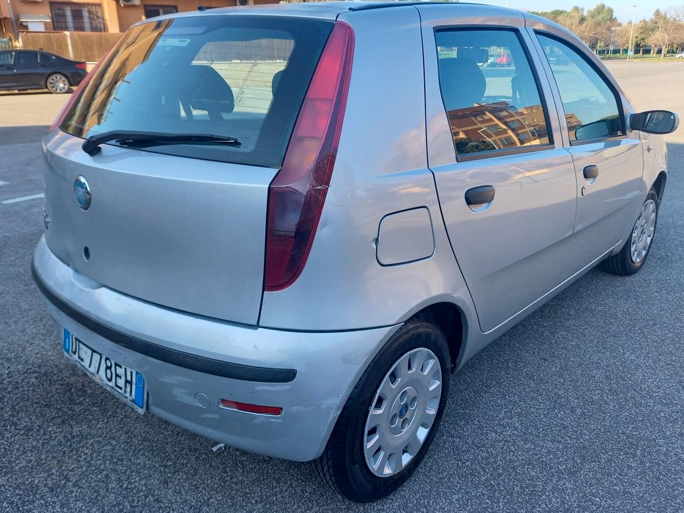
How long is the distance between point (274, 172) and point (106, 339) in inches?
33.6

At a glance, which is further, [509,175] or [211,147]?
[509,175]

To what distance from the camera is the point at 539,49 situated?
2743mm

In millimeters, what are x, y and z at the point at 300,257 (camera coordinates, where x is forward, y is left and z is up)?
(1670, 122, -3)

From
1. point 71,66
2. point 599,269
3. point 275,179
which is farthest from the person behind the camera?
point 71,66

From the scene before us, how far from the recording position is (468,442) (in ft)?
7.99

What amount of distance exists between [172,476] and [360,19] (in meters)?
1.82

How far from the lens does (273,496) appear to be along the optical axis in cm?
214

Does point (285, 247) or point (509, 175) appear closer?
point (285, 247)

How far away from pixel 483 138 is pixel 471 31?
47 centimetres

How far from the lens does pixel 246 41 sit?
202 centimetres

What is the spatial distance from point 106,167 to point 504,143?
60.8 inches

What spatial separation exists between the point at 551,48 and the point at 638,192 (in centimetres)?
141

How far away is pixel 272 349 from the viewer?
1.68 metres

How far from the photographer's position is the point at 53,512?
2049 millimetres

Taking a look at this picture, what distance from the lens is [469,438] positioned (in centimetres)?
246

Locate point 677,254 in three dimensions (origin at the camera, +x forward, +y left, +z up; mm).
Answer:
(4637, -2737, 15)

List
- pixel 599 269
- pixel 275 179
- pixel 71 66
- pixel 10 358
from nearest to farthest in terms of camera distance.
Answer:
pixel 275 179, pixel 10 358, pixel 599 269, pixel 71 66

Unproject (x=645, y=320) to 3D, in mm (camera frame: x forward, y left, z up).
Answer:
(3547, -1892, -396)

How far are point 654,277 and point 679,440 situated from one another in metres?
2.06

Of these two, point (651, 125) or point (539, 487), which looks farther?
point (651, 125)

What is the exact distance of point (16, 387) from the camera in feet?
9.06

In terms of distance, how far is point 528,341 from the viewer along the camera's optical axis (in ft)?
10.8
